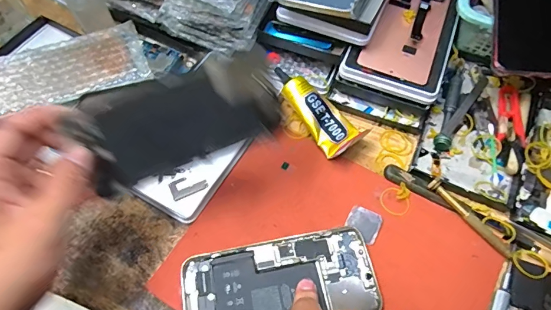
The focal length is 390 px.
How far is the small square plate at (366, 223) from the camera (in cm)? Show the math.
Opposite edges: (347, 216), (378, 232)
Physical size across the line of sight: about 3.2 cm
Size in pixels = sqrt((378 - 347)^2 + (232 - 216)^2) = 35 px
Distance from the camera = focal length * physical size / size in pixels = 390 * 3.2 / 35 = 35.7 cm
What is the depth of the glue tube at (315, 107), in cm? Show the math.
Opposite edges: (273, 69), (360, 139)
Physical size across the line of sight: about 11.6 cm
Size in pixels = sqrt((360 - 273)^2 + (139 - 69)^2) = 112 px
Distance from the camera = focal length * physical size / size in pixels = 390 * 11.6 / 112 = 40.4 cm
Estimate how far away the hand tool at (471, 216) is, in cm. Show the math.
Opposite edges: (431, 180), (511, 257)
Physical size across the line of sight: about 10.1 cm
Size in pixels = sqrt((511 - 431)^2 + (257 - 180)^2) = 111 px
Distance from the camera = focal length * physical size / size in pixels = 390 * 10.1 / 111 = 35.5 cm
